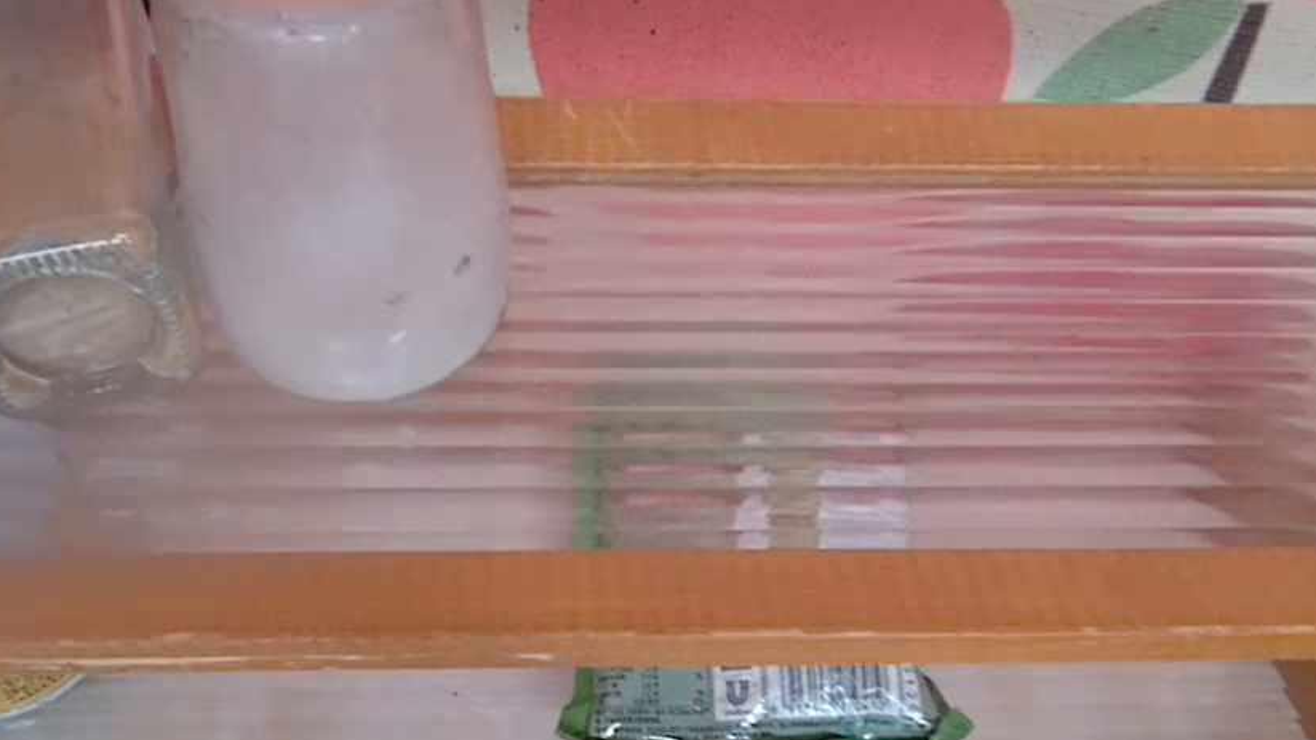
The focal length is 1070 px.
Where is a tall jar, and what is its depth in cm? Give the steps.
Position in the image: (327, 71)
Edge pixels: (179, 139), (492, 93)
Size in the image = sqrt((492 - 179)^2 + (139 - 93)^2) = 316 px
Real size: about 5.4 cm
Depth = focal length * real size / size in the image = 1070 * 5.4 / 316 = 18.3 cm
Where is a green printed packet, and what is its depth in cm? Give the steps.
Position in the image: (646, 710)
Edge pixels: (563, 710), (955, 710)
Size in the image = 955 - 563 = 392 px
Real size: about 11.6 cm
Depth = focal length * real size / size in the image = 1070 * 11.6 / 392 = 31.7 cm
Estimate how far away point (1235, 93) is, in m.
0.390
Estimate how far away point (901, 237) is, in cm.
25.7
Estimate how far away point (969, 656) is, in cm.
19.6
